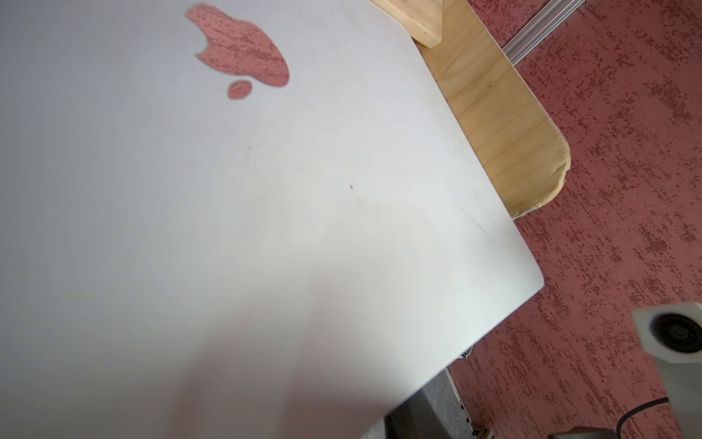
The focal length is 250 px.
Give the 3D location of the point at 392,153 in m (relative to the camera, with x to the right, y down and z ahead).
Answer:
(0.019, -0.027, 0.110)

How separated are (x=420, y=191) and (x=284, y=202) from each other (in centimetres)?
6.1

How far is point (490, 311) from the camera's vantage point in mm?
100

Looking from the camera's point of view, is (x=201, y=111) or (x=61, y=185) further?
(x=201, y=111)

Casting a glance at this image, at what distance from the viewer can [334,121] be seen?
0.335ft

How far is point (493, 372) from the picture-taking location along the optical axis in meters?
0.635

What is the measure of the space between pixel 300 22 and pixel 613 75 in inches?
23.61

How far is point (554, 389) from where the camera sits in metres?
0.540

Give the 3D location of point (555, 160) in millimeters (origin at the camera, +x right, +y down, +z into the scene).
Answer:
(149, -39, 177)

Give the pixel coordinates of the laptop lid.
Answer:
[265, 266]

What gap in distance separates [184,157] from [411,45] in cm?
18.2

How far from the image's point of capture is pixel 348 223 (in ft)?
0.270

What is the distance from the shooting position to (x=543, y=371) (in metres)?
0.553

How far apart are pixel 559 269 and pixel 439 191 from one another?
0.577 m

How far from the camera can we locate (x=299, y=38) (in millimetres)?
116

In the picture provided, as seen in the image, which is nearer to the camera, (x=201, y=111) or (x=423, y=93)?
(x=201, y=111)

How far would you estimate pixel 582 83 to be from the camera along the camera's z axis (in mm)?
463

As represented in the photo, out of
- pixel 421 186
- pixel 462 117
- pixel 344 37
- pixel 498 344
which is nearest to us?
pixel 421 186
